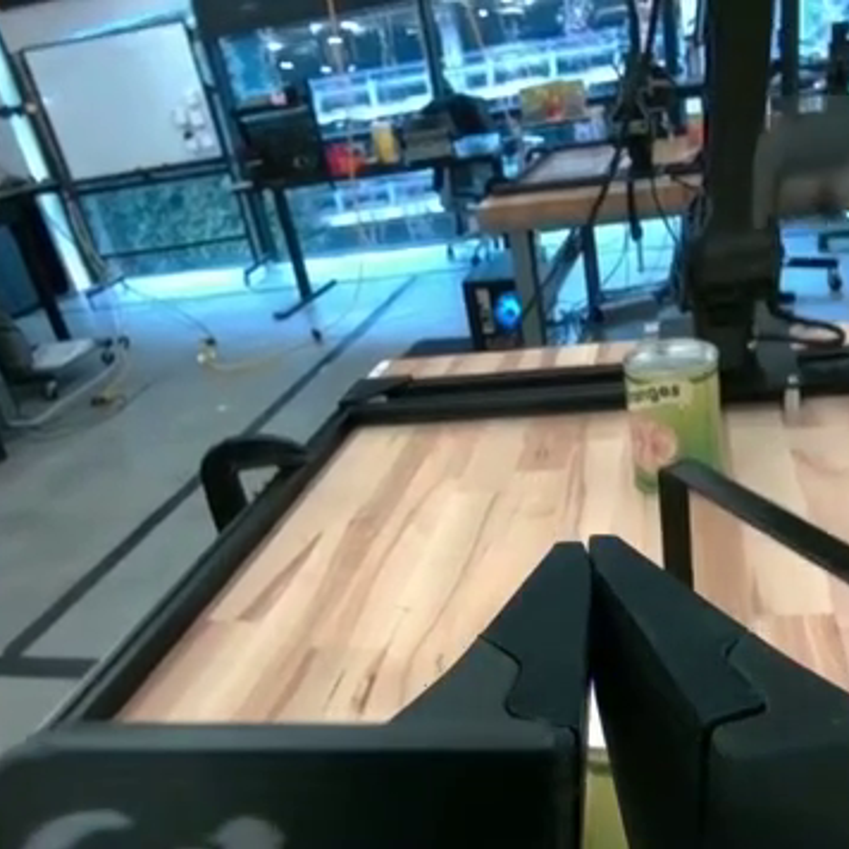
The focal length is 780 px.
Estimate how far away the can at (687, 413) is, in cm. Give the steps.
Actual size: about 6.4 cm
Edges: (630, 418), (721, 411)
Size in the image = sqrt((721 - 630)^2 + (418 - 411)^2) = 91 px
Depth = focal length * actual size / size in the image = 780 * 6.4 / 91 = 54.9 cm
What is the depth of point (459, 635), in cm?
46.4
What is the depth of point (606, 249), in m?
3.20
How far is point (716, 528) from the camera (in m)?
0.53
